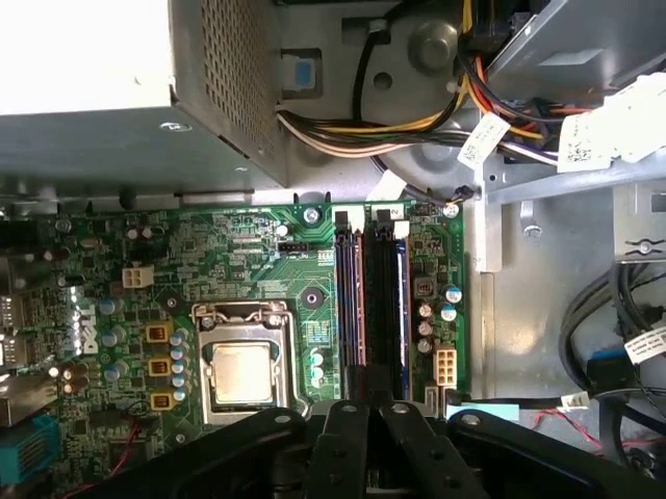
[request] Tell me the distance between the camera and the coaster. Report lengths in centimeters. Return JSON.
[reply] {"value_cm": null}
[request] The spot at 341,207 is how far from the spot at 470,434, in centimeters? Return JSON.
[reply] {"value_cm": 13.0}
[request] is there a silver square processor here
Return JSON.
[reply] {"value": true}
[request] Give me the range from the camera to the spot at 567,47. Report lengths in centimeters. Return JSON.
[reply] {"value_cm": 14.3}
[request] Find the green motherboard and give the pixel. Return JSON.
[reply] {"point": [260, 270]}
